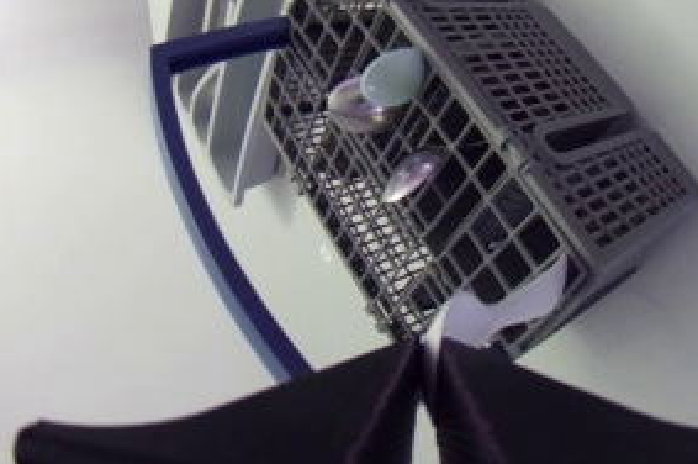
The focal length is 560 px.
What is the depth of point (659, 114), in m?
0.28
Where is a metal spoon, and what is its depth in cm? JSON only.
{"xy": [413, 171], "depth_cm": 22.7}
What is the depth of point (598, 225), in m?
0.21
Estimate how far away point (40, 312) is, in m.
0.66
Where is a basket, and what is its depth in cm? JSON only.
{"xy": [561, 183], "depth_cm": 21.8}
